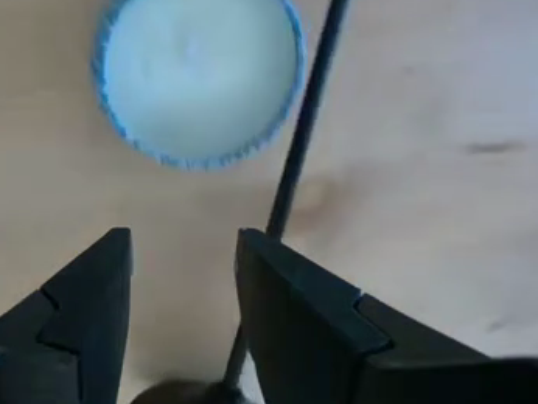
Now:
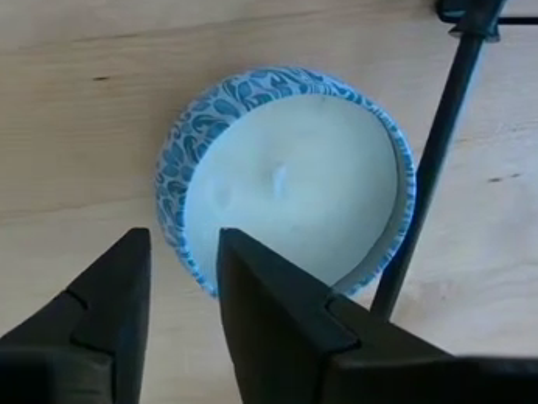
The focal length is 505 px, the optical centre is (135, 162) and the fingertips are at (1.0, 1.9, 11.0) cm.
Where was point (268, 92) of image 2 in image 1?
out of view
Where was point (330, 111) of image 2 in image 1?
out of view
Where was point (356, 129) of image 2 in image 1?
[255, 1]
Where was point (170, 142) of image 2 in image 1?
[100, 27]
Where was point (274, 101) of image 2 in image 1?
out of view
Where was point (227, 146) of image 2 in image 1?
[140, 17]
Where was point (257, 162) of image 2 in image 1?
[171, 34]
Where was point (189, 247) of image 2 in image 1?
[115, 110]
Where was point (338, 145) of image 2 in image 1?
[241, 17]
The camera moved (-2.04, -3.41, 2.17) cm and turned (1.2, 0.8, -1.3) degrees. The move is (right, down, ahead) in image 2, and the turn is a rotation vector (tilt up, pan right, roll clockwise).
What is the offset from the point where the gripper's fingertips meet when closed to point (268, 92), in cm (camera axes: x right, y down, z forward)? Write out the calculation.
Same point in image 1: out of view, so can't triangulate
Depth by eye: about 11.1 cm
Right of the camera = (x - centre x) * depth / focal length = (268 - 135) * 11.1 / 505 = 2.9 cm
Down from the camera = (y - centre y) * depth / focal length = (92 - 162) * 11.1 / 505 = -1.5 cm
From the fingertips = (right, down, depth) - fingertips = (2.9, -1.5, 11.1) - (1.0, 1.9, 11.0) = (1.9, -3.4, 0.1) cm
Between the fingers? no
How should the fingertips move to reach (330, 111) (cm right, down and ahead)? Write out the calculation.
Same point in image 1: out of view, so can't triangulate
Depth by eye: about 11.7 cm
Right of the camera = (x - centre x) * depth / focal length = (330 - 135) * 11.7 / 505 = 4.5 cm
Down from the camera = (y - centre y) * depth / focal length = (111 - 162) * 11.7 / 505 = -1.2 cm
From the fingertips = (right, down, depth) - fingertips = (4.5, -1.2, 11.7) - (1.0, 1.9, 11.0) = (3.5, -3.1, 0.7) cm
Between the fingers? no
